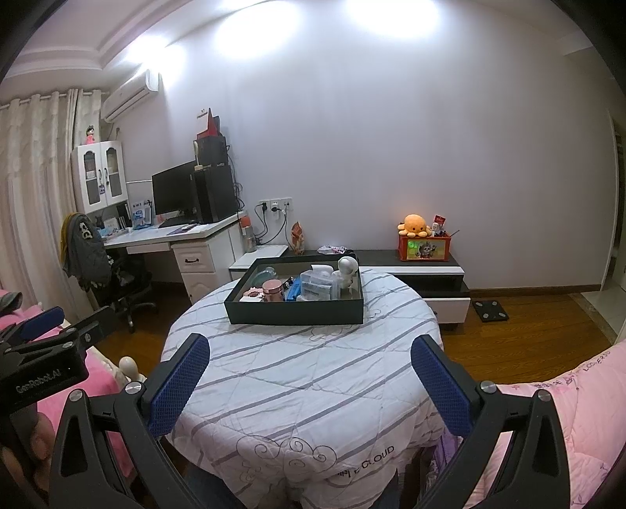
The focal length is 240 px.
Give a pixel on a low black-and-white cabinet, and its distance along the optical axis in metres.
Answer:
[423, 274], 1.261 metres

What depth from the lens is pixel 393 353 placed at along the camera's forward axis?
0.357 m

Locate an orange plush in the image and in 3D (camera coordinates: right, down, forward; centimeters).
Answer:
(416, 225), at (64.4, -25.5, 132.8)

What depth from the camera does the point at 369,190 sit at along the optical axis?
1506mm

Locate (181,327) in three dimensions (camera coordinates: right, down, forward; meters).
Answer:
(-0.282, 0.132, 0.473)

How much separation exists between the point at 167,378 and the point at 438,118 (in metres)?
1.763

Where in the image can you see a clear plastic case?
[319,288]

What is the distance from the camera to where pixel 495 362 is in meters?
0.980

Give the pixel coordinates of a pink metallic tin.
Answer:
(273,290)

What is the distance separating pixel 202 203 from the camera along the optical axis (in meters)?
1.426

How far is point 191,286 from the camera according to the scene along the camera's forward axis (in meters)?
1.466

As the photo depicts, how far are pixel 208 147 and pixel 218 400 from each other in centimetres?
150.1

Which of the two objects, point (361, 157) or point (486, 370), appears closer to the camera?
point (486, 370)

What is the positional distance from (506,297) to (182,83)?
326.5cm

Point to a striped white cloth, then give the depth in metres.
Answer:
[297,392], 0.313 metres

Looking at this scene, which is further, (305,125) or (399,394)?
(305,125)

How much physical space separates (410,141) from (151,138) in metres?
2.180

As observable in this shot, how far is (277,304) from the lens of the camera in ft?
1.482

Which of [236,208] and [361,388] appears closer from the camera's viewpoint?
[361,388]

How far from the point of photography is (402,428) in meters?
0.250

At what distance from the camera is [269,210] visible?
1702 millimetres

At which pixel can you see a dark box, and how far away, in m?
(297, 313), 0.455 m

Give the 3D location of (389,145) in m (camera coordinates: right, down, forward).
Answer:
(0.526, -0.795, 1.349)
